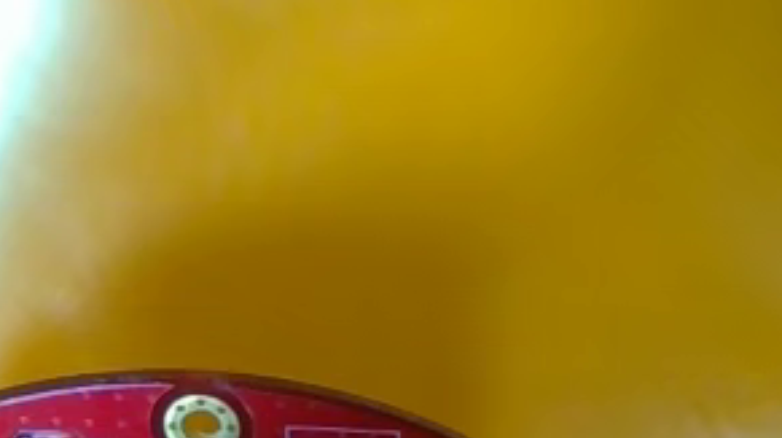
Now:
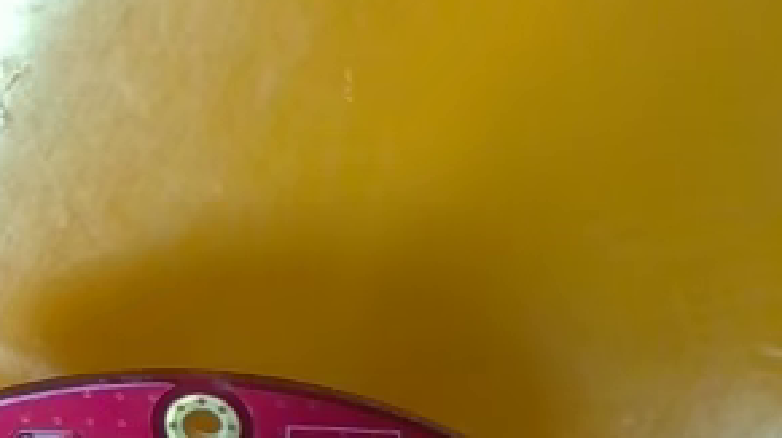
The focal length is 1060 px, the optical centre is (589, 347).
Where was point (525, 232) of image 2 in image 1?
[520, 329]
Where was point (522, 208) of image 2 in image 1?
[517, 309]
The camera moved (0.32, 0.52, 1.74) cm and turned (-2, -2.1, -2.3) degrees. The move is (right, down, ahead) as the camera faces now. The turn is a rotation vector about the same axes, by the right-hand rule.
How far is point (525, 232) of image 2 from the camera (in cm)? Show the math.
Same point in image 1: (520, 329)
Lens distortion: small
Without the rotation = (520, 329) rotated by (2, 2.1, 2.3) degrees = (560, 290)
Disparity in y = 290 − 232 = 58 px
Pixels from centre = 290 − 347 = -57 px
Depth = (focal length × move down − pixels from centre × move ahead) ÷ disparity = (1060 × 0.52 − (-57) × 1.74) ÷ 58 = (551.2 − (-99.18)) ÷ 58 = 650.38 ÷ 58 = 11.2 cm
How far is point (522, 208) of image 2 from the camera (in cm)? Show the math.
Same point in image 1: (517, 309)
Lens distortion: small
Without the rotation = (517, 309) rotated by (2, 2.1, 2.3) degrees = (558, 270)
Disparity in y = 270 − 208 = 62 px
Pixels from centre = 270 − 347 = -77 px
Depth = (focal length × move down − pixels from centre × move ahead) ÷ disparity = (1060 × 0.52 − (-77) × 1.74) ÷ 62 = (551.2 − (-133.98)) ÷ 62 = 685.18 ÷ 62 = 11.1 cm
